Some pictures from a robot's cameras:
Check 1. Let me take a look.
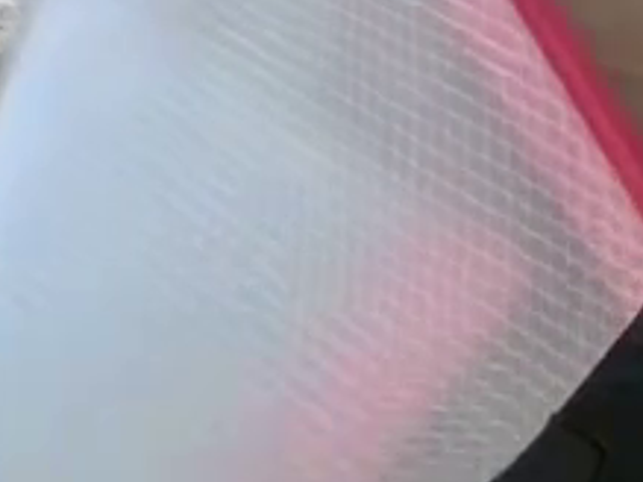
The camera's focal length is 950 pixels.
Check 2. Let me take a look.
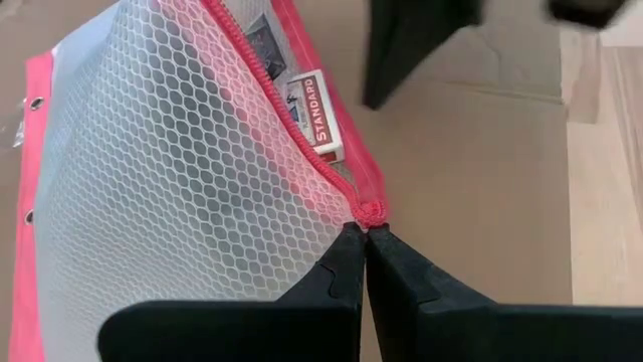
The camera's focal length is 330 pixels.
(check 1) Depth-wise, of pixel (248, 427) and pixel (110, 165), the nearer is pixel (248, 427).
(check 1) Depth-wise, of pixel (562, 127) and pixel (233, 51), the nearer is pixel (562, 127).
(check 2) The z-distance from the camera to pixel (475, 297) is 2.3in.
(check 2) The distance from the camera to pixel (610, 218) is 7.7in.
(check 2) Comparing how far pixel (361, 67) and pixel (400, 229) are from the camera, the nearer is pixel (400, 229).
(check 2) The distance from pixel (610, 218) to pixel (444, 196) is 3.9in.
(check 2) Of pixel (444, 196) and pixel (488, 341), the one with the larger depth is pixel (444, 196).
